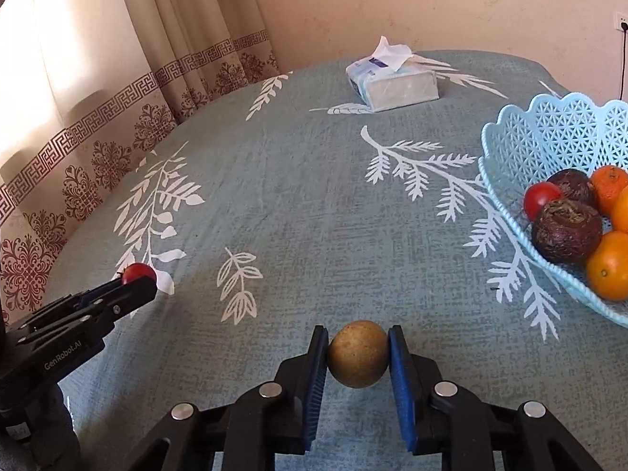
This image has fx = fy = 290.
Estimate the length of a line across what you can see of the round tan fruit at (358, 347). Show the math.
Physical size ≈ 2.8 cm
Endpoints: (358, 320), (358, 389)
Size in pixels = 389 - 320 = 69 px
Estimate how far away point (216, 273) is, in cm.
20.7
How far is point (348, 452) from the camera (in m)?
0.110
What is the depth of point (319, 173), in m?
0.261
